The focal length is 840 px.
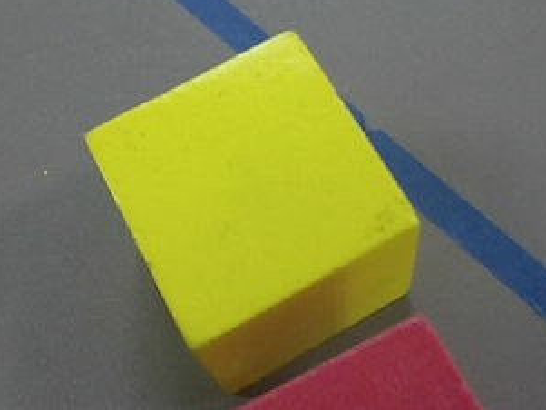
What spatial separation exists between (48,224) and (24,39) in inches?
2.30

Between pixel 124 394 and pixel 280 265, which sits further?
pixel 124 394

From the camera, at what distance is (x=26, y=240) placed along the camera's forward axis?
21.8cm

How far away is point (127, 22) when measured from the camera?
0.240 m

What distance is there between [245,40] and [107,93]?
4.1 cm

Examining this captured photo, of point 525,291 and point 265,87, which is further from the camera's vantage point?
point 525,291

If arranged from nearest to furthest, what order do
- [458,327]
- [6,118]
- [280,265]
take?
[280,265], [458,327], [6,118]

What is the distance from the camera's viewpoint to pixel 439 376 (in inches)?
5.73

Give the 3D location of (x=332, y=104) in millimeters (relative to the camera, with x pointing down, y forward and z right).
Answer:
(-20, 168, 12)

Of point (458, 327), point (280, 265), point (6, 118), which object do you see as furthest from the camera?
point (6, 118)

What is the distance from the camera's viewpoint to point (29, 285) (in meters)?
0.214

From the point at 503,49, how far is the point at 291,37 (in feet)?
0.250

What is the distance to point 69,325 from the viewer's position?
209 millimetres

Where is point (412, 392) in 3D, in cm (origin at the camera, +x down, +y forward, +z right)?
(3.2, 14.5, 2.4)

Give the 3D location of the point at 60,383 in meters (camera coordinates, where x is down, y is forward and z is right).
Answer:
(0.042, 0.204, -0.050)

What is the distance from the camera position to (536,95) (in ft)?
0.713

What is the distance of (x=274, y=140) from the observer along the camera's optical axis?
16.6cm

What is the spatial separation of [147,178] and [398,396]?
0.063m

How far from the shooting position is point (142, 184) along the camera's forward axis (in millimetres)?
165

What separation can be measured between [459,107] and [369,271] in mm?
71

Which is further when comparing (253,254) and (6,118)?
(6,118)

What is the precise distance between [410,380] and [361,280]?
0.029 metres

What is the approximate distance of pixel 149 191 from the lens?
0.539 ft
